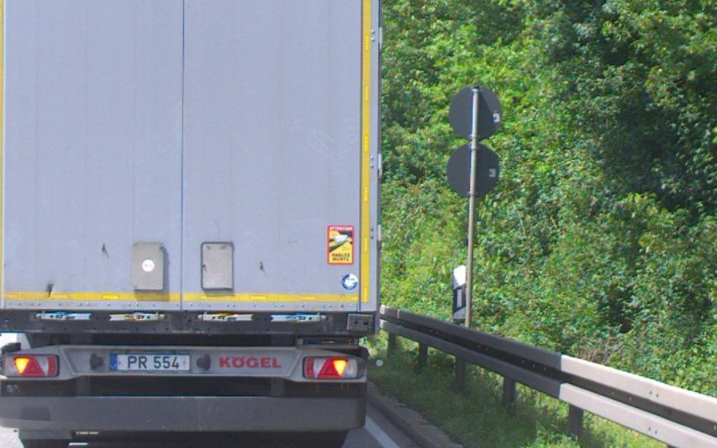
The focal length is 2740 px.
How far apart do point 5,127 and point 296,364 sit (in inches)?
94.3

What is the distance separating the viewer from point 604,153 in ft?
120

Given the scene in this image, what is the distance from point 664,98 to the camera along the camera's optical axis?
33074 mm

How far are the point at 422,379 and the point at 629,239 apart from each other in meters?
5.12

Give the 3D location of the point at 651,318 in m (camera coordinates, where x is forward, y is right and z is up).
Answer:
(31.12, 3.32, -1.06)

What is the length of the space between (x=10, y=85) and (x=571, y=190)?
20.9 m

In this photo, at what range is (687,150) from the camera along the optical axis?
30674mm

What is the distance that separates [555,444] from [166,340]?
143 inches

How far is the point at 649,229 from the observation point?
3096 cm

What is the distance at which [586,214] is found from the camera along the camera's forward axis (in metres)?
37.0

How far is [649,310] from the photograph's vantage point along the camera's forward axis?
102 ft

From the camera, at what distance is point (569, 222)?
3662 centimetres

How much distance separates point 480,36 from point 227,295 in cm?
2836

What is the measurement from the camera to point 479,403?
24563mm

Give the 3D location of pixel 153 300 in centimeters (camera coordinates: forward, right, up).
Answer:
(1727, -129, -48)

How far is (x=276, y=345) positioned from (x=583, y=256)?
13.2 meters

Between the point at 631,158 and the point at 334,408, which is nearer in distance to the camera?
the point at 334,408

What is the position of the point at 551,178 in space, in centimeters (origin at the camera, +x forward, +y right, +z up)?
(3703, 259, 60)

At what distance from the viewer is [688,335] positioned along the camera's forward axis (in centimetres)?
2784
